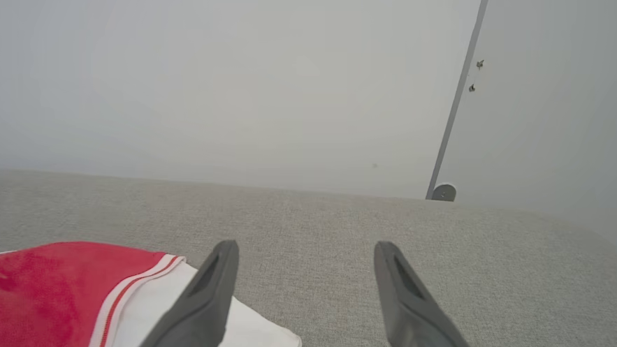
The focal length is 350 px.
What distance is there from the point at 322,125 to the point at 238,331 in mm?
397

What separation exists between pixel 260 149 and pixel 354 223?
283 millimetres

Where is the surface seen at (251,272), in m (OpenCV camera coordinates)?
(-0.045, 0.078, 0.262)

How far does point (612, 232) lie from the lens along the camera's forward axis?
2.237 ft

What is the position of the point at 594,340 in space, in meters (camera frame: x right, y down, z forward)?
(0.209, 0.120, 0.232)

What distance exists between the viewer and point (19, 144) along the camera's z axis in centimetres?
58.7

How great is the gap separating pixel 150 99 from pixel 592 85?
0.700 m

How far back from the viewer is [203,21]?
49.6cm

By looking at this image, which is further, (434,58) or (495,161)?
(495,161)

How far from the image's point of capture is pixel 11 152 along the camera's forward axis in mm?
595

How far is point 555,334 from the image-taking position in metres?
0.232

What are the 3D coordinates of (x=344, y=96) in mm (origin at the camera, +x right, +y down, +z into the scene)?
(54, -114, 535)

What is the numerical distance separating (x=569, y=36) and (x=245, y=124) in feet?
1.662

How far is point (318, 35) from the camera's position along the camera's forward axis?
49.9cm

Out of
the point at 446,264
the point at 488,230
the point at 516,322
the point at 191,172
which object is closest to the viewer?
the point at 516,322

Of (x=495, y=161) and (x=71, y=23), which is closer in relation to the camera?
(x=71, y=23)

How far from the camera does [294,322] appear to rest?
0.223 m

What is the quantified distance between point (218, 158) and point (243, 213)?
0.271 m

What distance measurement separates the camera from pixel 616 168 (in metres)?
0.620

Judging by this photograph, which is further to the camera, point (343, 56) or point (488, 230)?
point (343, 56)

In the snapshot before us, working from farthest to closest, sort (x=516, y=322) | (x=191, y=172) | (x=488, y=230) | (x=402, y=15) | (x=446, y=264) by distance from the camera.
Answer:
(x=191, y=172), (x=402, y=15), (x=488, y=230), (x=446, y=264), (x=516, y=322)

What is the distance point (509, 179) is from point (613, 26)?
0.271 meters

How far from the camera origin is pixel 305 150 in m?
0.576
